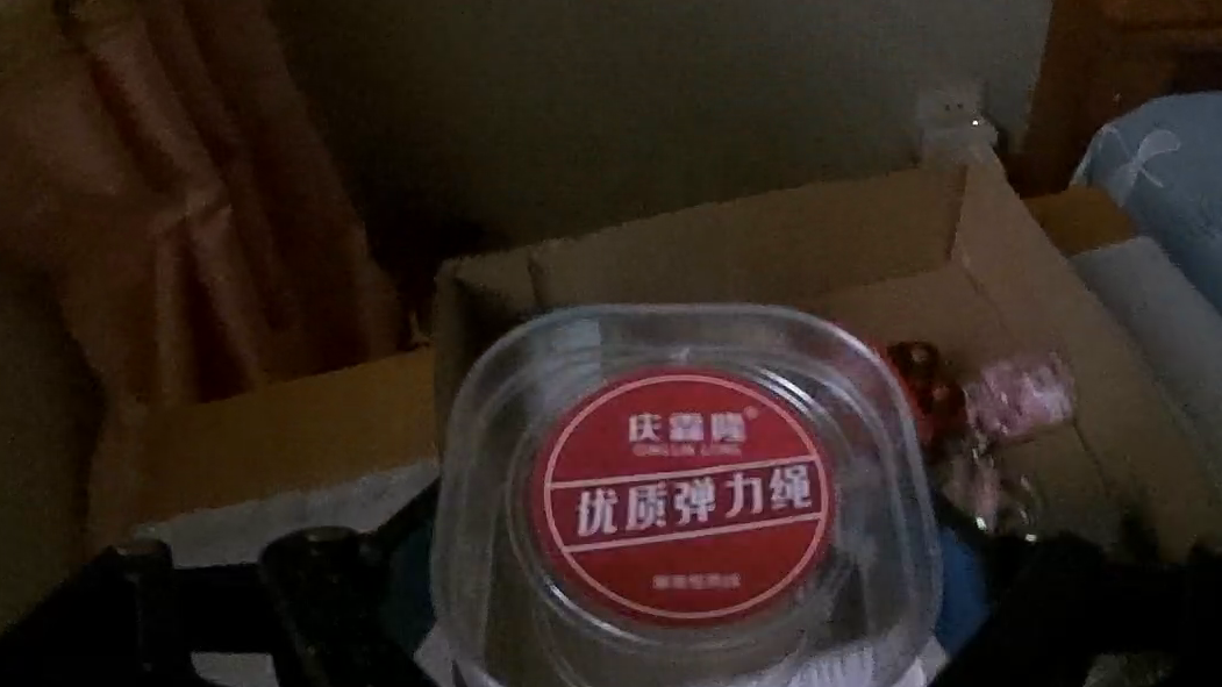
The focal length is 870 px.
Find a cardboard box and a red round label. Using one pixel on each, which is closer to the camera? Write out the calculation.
Cardboard box: at (923, 255), depth ≈ 41.4 cm
Red round label: at (684, 501), depth ≈ 11.5 cm
Compare the depths: 11.5 < 41.4
Closer to the camera: red round label
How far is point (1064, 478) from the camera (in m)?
0.320
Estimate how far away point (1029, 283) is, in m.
0.357
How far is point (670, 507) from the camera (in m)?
0.115
